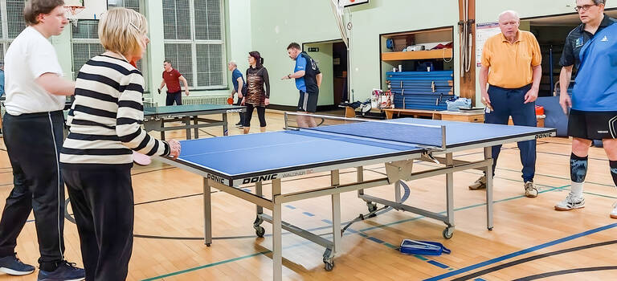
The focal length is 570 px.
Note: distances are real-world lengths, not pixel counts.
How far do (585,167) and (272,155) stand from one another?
257cm

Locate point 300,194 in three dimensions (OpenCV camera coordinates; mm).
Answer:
(-39, 279, 2938)

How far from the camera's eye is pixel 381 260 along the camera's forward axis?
339 centimetres

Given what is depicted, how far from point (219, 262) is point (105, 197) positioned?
1.42m

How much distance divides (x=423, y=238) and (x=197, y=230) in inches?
63.9

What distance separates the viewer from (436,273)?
3.14 m

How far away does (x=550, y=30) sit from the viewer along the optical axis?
11227 mm

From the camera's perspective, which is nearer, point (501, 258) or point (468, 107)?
point (501, 258)

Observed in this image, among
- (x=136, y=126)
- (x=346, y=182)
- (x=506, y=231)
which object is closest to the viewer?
(x=136, y=126)

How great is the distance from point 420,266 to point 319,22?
11348 millimetres

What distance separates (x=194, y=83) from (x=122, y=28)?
14272mm

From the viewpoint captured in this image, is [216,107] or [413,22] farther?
[413,22]

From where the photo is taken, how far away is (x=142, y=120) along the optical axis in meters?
2.14

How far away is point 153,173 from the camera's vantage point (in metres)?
6.77

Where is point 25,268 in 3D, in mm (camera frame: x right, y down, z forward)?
(-1638, 741, 3305)

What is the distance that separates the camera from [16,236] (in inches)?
128

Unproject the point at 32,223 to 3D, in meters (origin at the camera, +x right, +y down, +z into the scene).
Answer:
(-2.15, 0.65, 4.45)

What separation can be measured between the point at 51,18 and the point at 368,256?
2196mm

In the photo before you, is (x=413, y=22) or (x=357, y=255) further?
(x=413, y=22)

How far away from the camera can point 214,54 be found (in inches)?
648

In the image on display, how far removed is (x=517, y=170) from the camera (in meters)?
6.14

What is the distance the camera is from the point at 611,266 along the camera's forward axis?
316 centimetres

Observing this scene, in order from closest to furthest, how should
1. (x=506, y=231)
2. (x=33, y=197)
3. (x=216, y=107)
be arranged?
(x=33, y=197) < (x=506, y=231) < (x=216, y=107)
